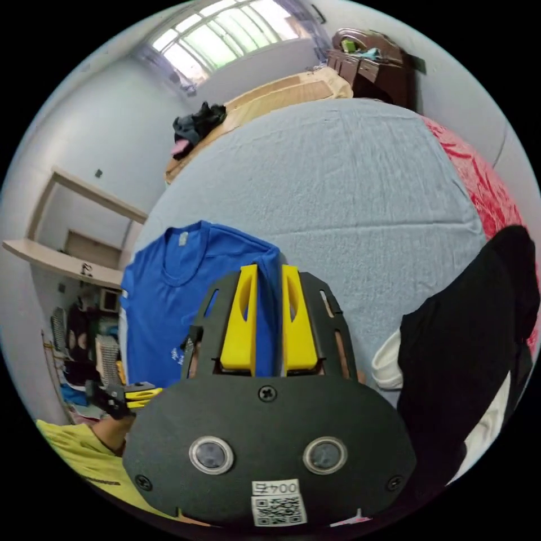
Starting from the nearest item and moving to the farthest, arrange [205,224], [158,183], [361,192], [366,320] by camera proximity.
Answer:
1. [366,320]
2. [361,192]
3. [205,224]
4. [158,183]

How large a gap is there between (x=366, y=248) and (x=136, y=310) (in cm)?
61.3

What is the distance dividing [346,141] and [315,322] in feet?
1.00

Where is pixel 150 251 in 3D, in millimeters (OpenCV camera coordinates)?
(-383, -71, 407)

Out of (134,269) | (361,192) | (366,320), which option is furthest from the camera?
(134,269)

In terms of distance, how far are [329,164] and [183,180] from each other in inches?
18.99

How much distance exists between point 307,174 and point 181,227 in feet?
1.04

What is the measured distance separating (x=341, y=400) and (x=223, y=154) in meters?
0.52

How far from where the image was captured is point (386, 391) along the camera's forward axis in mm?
112

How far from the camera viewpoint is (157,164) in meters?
1.68

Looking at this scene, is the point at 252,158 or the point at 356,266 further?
the point at 252,158

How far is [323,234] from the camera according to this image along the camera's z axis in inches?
7.38

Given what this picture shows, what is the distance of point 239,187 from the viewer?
0.921 ft

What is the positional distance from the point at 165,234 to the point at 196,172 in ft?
0.72

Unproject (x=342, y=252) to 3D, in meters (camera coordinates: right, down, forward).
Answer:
(0.084, -0.025, 0.173)

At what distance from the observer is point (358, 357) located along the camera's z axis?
13.8cm

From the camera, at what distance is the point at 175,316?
28.4cm

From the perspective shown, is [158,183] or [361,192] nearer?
[361,192]

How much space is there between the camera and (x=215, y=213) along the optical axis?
295mm

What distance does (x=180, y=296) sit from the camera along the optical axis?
287 mm

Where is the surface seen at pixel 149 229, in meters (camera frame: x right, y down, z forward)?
(-0.459, -0.167, 0.474)

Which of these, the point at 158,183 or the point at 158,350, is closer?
the point at 158,350

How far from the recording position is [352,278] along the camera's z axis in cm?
16.2
